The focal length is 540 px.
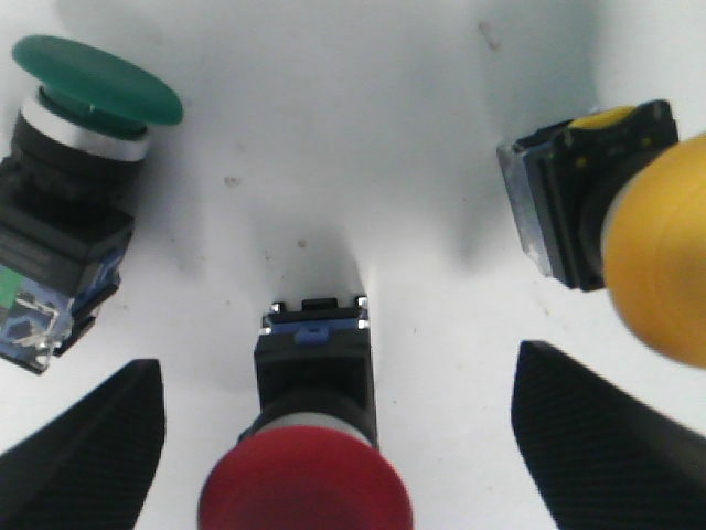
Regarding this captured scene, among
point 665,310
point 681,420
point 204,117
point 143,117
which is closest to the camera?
point 665,310

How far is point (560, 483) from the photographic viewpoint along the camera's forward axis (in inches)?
3.55

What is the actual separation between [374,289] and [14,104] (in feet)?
0.375

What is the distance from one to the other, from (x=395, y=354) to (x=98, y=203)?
94 mm

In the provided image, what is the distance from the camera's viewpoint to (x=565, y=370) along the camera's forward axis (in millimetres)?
92

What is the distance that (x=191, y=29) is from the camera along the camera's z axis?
0.147 meters

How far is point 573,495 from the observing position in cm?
8.7

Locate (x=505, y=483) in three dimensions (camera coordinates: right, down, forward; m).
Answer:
(0.049, 0.079, 0.177)

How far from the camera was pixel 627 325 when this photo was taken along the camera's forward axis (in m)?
0.087

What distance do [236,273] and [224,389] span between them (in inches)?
1.51

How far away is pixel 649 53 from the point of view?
147 mm

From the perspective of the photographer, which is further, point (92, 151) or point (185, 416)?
point (185, 416)

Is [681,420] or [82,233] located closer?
[82,233]

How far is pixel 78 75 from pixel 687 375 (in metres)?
0.187

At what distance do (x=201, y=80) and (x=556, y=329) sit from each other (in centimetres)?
12.6

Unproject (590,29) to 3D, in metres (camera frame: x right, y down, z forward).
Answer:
(0.063, -0.056, 0.146)

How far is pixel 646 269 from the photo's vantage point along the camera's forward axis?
0.081m

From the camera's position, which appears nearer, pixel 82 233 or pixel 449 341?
pixel 82 233

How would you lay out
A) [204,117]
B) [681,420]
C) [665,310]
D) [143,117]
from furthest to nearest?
[681,420] → [204,117] → [143,117] → [665,310]

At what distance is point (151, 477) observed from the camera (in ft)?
0.322

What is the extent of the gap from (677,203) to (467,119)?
0.259 ft

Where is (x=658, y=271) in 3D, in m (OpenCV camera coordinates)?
(0.045, 0.005, 0.080)

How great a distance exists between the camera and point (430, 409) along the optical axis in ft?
0.562
